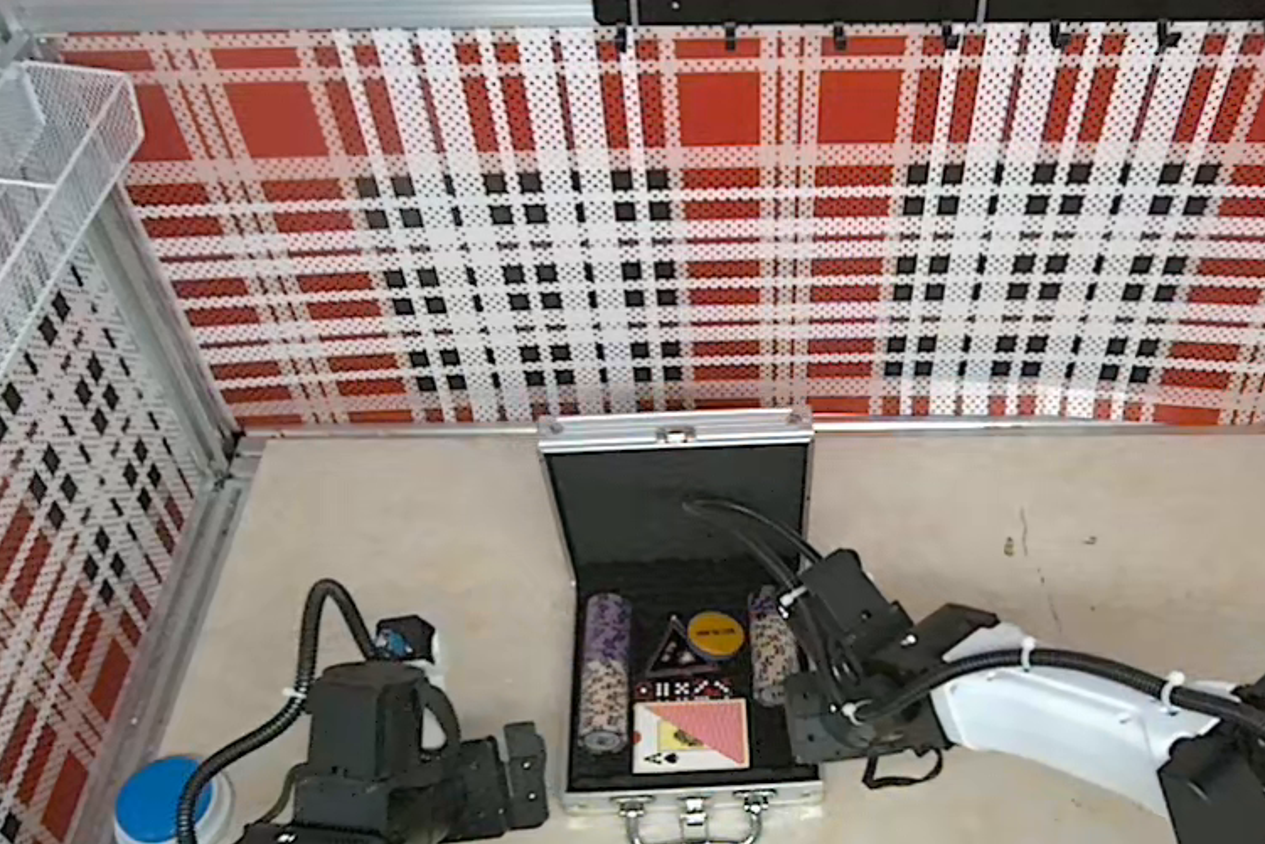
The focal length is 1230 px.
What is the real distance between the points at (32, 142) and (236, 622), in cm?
42.4
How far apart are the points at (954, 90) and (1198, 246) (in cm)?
29.0
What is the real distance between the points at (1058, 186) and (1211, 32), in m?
0.170
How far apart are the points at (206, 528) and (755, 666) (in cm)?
58.5
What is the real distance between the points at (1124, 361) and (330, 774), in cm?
88.3
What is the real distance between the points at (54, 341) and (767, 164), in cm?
60.4
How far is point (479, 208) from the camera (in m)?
1.083
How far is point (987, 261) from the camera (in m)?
1.142
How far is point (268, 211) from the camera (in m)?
1.072
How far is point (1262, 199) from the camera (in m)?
1.077
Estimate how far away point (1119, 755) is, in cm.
59.1
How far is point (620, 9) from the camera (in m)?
0.895
